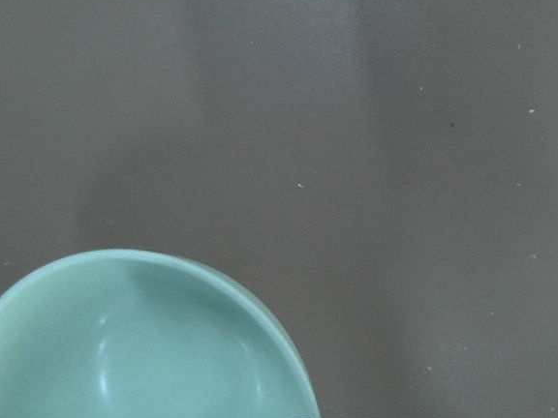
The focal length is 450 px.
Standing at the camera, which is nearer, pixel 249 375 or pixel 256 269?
pixel 249 375

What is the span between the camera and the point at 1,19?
29.3cm

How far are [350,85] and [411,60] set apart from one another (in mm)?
37

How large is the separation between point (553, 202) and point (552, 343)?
0.256 feet

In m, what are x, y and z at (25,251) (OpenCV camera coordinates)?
(-0.166, 0.028, 0.294)

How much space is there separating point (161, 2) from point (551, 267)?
0.278 meters

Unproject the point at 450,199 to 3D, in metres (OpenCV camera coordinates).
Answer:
(0.098, -0.005, 0.255)

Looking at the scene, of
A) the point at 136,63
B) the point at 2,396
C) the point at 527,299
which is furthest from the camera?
the point at 136,63

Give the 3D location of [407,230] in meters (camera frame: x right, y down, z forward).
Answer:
(0.074, 0.013, 0.259)

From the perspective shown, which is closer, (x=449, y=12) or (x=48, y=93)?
(x=449, y=12)

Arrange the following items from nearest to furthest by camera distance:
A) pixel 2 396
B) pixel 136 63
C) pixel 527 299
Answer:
pixel 2 396
pixel 527 299
pixel 136 63

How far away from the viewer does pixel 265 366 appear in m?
0.202

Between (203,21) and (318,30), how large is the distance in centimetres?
7.1

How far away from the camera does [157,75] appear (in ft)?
0.913

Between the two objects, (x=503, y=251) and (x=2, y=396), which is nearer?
(x=2, y=396)

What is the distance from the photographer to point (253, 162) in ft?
0.889

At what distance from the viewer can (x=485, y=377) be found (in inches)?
10.01

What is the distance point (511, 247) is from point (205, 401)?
0.182 metres

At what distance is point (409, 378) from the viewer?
26.0cm

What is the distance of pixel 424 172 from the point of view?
0.257 metres

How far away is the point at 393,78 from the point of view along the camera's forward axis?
0.846ft

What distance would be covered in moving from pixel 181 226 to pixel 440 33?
0.190 meters

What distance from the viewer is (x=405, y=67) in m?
0.257
